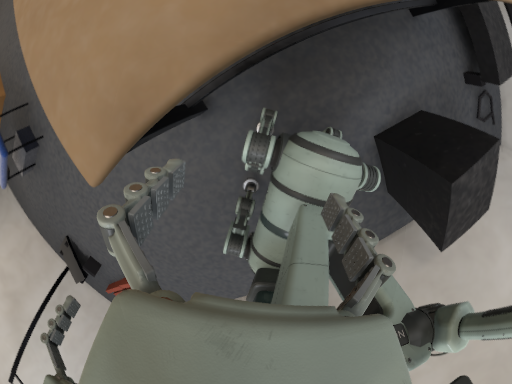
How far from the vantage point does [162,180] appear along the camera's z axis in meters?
0.107

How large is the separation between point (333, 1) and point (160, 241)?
165.3 cm

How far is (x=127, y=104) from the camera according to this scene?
203 mm

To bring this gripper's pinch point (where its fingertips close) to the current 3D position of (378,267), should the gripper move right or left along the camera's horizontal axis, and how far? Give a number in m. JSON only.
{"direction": "right", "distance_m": 0.063}

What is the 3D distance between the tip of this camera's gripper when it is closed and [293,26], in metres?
0.198

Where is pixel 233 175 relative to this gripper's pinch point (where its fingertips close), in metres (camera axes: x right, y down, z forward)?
(-0.132, -0.093, 0.961)

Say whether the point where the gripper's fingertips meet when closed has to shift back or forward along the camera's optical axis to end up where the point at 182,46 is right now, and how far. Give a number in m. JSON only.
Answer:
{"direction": "forward", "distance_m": 0.022}

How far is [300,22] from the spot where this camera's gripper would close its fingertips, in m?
0.205

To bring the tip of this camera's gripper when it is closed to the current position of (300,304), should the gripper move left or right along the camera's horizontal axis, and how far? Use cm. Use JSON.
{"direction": "right", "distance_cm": 5.8}

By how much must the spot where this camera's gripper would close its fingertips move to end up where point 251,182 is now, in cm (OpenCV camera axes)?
(-2.7, -5.2, 95.0)

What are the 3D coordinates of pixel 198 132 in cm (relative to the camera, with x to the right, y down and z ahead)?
(-31.3, -32.4, 98.4)

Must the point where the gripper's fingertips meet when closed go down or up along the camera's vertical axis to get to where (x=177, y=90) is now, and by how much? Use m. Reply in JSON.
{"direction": "up", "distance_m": 0.122}

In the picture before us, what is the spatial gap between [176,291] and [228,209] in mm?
1306

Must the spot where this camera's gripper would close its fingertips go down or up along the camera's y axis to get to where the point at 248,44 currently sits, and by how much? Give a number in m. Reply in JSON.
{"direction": "up", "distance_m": 0.167}

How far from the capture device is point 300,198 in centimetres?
47.3

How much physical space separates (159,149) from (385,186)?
4.896ft

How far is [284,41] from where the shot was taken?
0.553 metres

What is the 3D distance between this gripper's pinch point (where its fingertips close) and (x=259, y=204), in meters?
1.060

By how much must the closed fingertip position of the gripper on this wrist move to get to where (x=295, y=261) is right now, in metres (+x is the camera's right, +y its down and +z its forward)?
(0.063, 0.116, 0.146)

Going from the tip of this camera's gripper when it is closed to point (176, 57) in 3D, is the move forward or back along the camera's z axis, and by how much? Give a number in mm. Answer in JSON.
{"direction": "forward", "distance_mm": 28}
